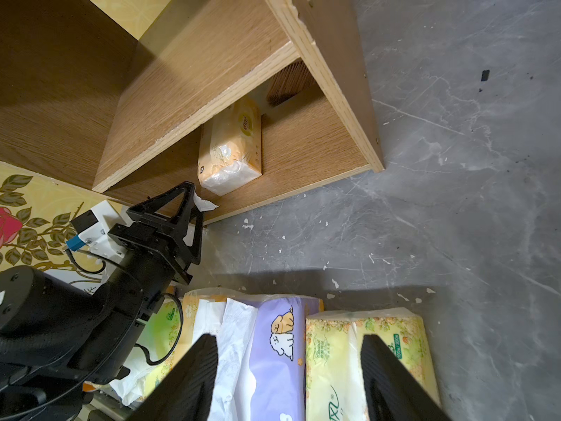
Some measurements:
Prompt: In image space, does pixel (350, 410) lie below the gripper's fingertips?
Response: Yes

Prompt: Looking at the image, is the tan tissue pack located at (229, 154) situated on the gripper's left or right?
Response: Left

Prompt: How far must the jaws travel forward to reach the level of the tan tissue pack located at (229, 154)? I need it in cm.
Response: About 25.7 centimeters

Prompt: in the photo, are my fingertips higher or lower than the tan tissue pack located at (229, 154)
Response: Lower

